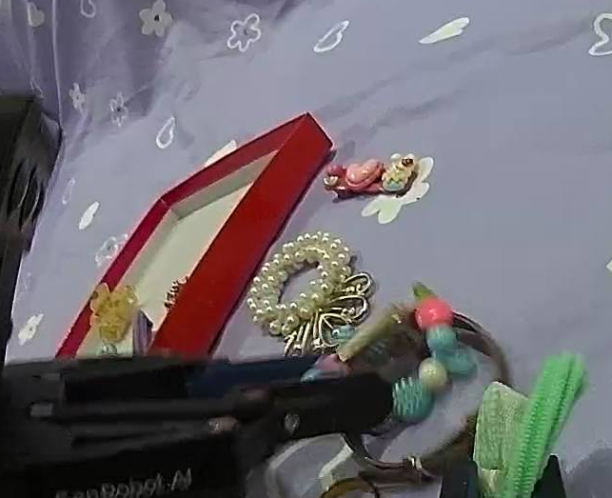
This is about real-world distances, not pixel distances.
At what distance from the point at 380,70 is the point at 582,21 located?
0.147 meters

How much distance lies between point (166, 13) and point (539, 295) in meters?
0.605

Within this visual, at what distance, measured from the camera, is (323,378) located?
17.5 centimetres

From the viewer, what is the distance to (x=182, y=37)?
64.7cm

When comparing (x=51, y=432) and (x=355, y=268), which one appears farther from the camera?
(x=355, y=268)

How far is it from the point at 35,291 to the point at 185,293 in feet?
1.543

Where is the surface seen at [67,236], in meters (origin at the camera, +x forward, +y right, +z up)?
(0.705, -0.308, 0.023)

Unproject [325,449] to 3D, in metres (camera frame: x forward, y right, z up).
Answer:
(0.197, 0.005, -0.069)

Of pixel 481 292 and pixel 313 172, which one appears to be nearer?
pixel 481 292

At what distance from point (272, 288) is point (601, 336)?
172 mm

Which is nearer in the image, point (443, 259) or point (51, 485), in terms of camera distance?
point (51, 485)

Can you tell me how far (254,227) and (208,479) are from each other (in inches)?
8.57

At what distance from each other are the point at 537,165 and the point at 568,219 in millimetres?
40

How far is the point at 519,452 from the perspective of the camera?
0.107 m

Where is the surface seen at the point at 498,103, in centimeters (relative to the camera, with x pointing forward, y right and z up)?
(28.1, 9.4, 7.6)

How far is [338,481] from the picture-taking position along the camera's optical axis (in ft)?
0.596

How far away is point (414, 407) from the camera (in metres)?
0.181

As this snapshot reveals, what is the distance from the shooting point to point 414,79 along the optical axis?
354mm

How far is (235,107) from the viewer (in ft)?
1.844

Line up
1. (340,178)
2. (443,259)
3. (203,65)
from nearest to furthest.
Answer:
(443,259) → (340,178) → (203,65)

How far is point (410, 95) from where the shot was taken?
1.130 ft

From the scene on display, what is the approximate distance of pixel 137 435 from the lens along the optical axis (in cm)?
13.1

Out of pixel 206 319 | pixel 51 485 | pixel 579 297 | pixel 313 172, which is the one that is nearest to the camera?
pixel 51 485
